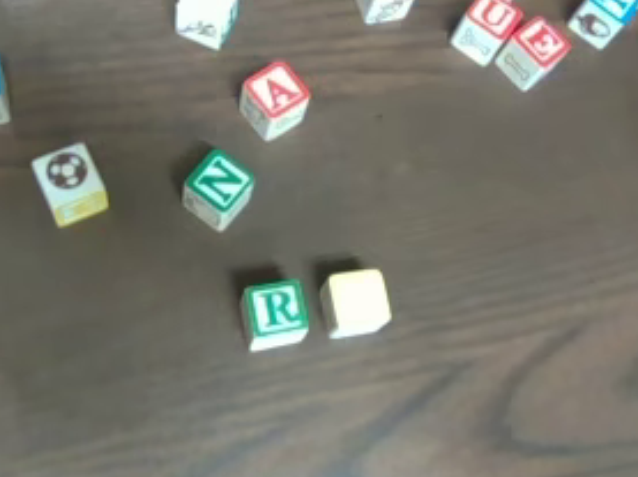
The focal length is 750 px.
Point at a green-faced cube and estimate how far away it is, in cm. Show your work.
Pixel: (222, 183)
Opposite edges: (198, 215), (238, 164)
Size in the image = sqrt((238 - 198)^2 + (215 - 164)^2) = 65 px
Actual size: about 3.6 cm
Depth = focal length * actual size / size in the image = 750 * 3.6 / 65 = 41.5 cm
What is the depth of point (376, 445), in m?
0.41
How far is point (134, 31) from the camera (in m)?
0.47
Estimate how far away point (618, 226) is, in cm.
48.3
